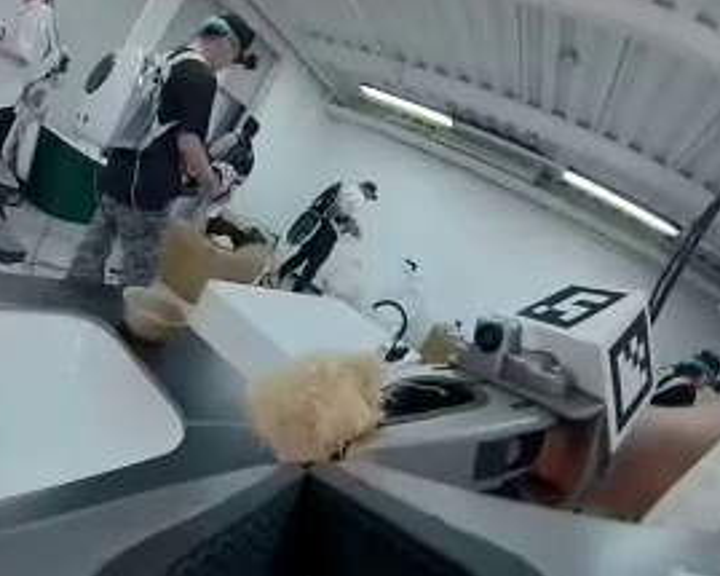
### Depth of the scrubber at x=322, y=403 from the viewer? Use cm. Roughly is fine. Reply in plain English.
Measured from the camera, the scrubber at x=322, y=403 is 14 cm away.

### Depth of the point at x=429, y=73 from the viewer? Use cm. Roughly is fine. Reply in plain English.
Measured from the camera, the point at x=429, y=73 is 369 cm away.

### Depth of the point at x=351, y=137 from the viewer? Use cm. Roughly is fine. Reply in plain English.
Measured from the camera, the point at x=351, y=137 is 496 cm away.

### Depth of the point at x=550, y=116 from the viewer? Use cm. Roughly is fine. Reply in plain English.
Measured from the camera, the point at x=550, y=116 is 333 cm away.

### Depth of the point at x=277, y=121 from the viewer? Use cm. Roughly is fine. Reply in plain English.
Measured from the camera, the point at x=277, y=121 is 448 cm away.

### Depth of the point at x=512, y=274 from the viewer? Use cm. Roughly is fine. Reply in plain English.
Measured from the camera, the point at x=512, y=274 is 434 cm away.

